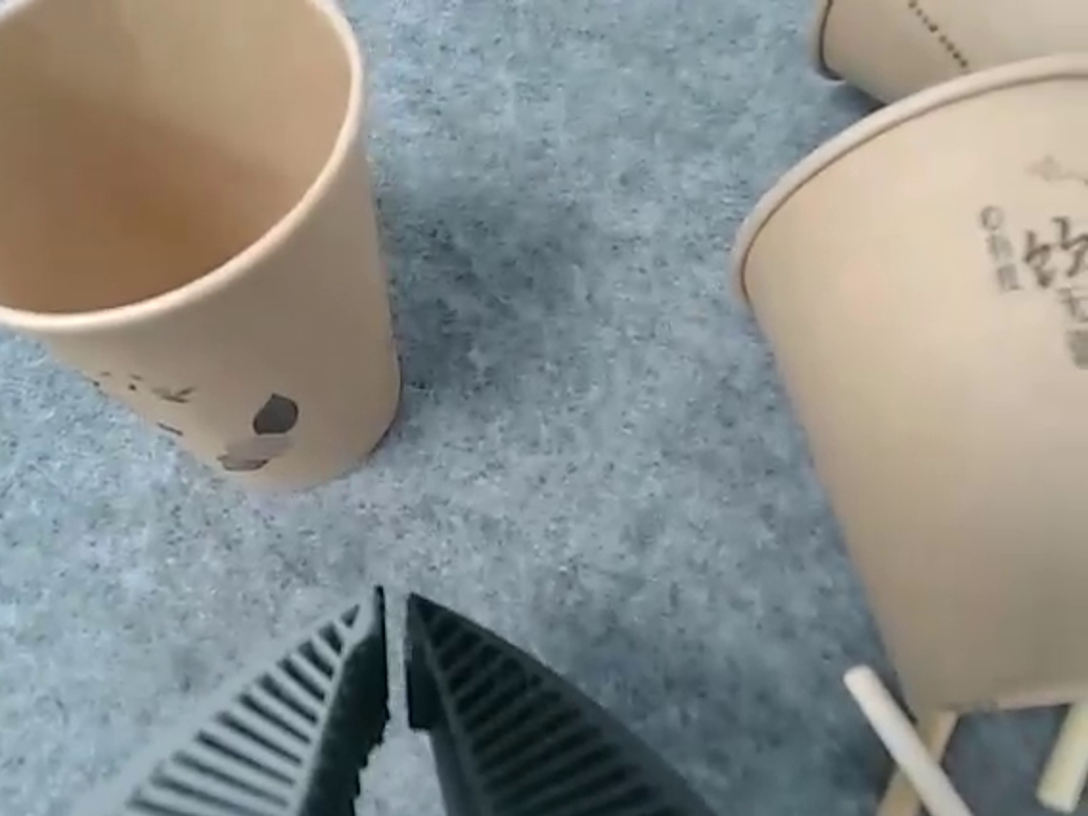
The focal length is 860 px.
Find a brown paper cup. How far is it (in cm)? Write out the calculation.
Location: (910, 267)
Edges: (911, 96), (911, 702)
Apparent size = 702 − 96 = 606 px
Real size ≈ 8.3 cm
Distance = focal length × real size / apparent size = 860 × 8.3 / 606 = 11.8 cm
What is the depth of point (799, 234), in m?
0.131
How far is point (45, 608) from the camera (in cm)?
17.0
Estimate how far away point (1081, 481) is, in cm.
10.5
